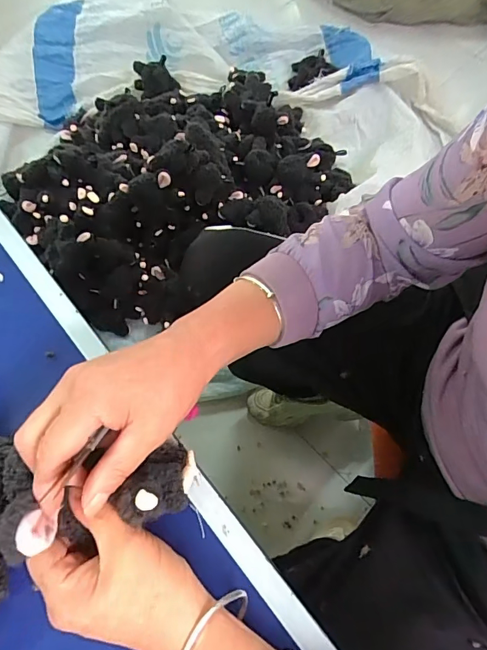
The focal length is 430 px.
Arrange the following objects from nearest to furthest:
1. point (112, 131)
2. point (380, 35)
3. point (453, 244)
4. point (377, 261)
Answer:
point (453, 244)
point (377, 261)
point (112, 131)
point (380, 35)

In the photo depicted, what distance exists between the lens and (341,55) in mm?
1183

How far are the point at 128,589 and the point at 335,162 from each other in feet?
3.506

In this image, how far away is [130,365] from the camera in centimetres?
27.4

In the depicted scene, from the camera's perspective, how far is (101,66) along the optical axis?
1.264 m

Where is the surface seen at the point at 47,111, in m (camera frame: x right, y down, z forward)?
(-0.552, -0.601, 1.247)

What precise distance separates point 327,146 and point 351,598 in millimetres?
1013

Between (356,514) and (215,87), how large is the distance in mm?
1144

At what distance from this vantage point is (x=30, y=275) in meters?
0.428

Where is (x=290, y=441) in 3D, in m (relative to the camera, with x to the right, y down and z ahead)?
(0.099, 0.241, 0.875)

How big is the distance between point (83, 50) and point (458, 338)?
1.332 m

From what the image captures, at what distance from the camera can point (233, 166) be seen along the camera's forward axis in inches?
40.48

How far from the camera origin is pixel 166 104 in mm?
1107

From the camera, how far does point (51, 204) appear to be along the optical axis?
86.1 centimetres

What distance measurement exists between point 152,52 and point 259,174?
54.0 cm

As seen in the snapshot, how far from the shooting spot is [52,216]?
0.876 meters

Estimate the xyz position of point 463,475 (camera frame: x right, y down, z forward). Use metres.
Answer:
(0.208, 0.142, 0.393)

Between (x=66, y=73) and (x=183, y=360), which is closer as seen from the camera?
(x=183, y=360)

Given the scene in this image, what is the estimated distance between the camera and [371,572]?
418mm

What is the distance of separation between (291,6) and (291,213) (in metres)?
0.794

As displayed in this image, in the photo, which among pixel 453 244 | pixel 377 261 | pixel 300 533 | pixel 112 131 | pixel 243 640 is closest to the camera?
pixel 243 640

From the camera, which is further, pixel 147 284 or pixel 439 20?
pixel 439 20

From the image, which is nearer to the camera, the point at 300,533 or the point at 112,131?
the point at 300,533
